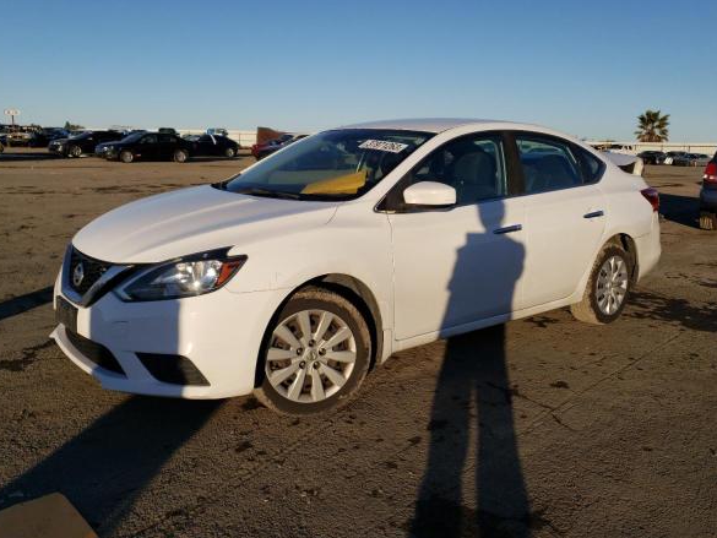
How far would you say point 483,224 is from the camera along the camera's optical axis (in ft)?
13.3

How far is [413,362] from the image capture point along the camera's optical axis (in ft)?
14.1

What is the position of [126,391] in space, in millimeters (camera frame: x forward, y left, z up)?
(3123, 1163, -615)

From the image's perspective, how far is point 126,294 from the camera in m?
3.08

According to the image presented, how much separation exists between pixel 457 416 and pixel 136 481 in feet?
5.64

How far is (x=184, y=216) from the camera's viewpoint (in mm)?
3592

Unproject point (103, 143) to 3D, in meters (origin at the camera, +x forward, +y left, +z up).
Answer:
(29.24, 11.96, 5.87)

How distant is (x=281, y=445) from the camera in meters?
3.16

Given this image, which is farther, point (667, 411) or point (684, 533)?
point (667, 411)

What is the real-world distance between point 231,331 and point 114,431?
853 millimetres

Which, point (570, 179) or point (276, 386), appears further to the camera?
point (570, 179)

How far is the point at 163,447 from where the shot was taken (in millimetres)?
3098

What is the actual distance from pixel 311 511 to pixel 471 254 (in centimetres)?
197

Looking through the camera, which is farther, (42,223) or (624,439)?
(42,223)

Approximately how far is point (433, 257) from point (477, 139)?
1.07 m

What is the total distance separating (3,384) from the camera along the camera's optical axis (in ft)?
12.3

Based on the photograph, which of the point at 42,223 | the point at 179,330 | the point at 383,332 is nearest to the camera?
the point at 179,330

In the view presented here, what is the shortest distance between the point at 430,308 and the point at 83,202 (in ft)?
34.5

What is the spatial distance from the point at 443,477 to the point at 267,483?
2.65 ft

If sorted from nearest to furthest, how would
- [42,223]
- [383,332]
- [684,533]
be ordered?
[684,533] < [383,332] < [42,223]

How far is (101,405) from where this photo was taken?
11.5 ft

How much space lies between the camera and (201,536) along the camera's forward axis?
245 centimetres

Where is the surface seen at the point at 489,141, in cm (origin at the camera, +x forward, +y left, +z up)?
(440, -92, 90)
